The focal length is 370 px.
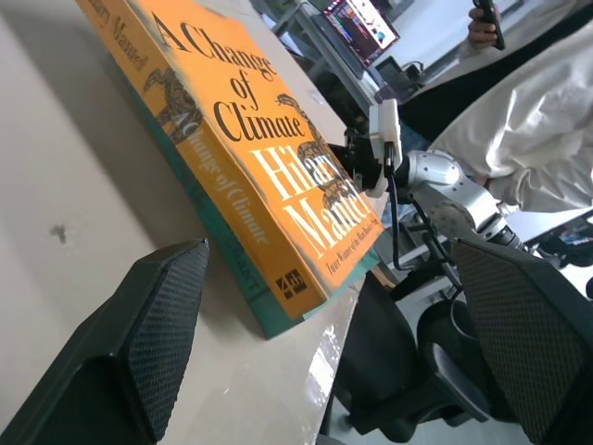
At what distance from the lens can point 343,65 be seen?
1.399 meters

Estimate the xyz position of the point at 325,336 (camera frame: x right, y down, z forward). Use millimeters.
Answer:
(22, 85, 275)

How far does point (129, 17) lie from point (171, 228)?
0.377 feet

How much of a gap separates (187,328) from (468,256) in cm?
7.3

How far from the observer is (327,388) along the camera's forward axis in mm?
244

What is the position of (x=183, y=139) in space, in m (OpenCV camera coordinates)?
(-0.057, -0.043, 0.186)

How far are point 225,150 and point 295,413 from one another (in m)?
0.152

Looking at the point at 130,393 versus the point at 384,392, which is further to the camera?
the point at 384,392

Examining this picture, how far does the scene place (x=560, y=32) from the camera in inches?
34.15

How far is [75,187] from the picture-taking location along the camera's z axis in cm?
18.2

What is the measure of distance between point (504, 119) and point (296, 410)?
87.4 cm

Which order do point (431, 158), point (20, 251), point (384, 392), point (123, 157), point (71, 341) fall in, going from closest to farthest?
1. point (71, 341)
2. point (20, 251)
3. point (123, 157)
4. point (431, 158)
5. point (384, 392)

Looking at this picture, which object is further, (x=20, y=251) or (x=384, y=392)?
(x=384, y=392)

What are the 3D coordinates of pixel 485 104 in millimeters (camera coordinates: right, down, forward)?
(449, -285, 869)

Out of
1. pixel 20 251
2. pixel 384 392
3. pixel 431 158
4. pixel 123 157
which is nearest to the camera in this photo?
pixel 20 251

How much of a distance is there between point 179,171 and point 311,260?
11.7cm

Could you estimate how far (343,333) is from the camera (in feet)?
0.979

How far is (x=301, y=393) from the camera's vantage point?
0.730ft

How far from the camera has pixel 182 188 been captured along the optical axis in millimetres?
244

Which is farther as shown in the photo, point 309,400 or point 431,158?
point 431,158

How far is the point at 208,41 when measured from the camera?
238mm

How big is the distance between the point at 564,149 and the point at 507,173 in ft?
0.438

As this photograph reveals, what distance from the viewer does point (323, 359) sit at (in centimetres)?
25.9
